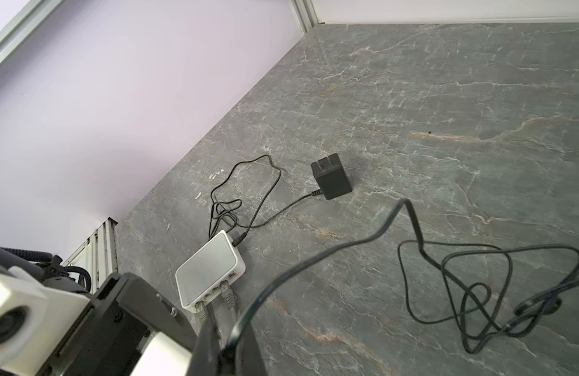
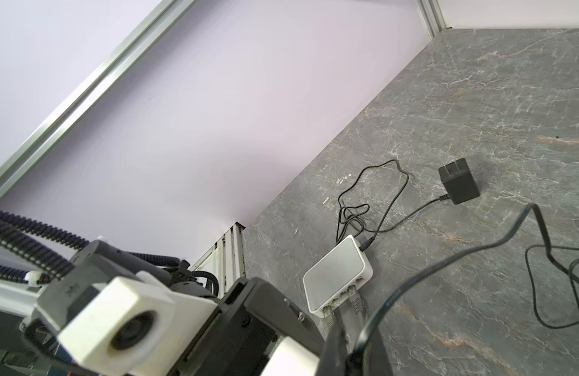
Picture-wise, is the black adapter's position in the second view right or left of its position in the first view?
Right
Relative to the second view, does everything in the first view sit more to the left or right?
Left
